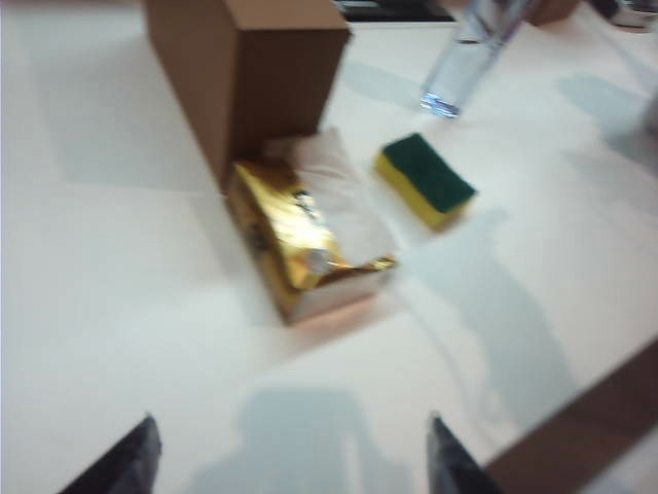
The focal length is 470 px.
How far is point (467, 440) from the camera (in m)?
0.392
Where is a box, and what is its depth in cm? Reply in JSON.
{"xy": [250, 64], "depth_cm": 33.4}
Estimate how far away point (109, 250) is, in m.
0.380
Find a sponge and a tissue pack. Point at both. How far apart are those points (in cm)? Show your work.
Sponge: pixel (409, 165), depth: about 51.9 cm
Tissue pack: pixel (312, 278), depth: about 36.0 cm
Gap across the image: about 15.3 cm
Depth gap = 51.9 - 36.0 = 15.9 cm
Distance = sqrt(gap across the image^2 + depth gap^2) = sqrt(15.3^2 + 15.9^2) = 22.1 cm
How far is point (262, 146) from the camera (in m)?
0.413
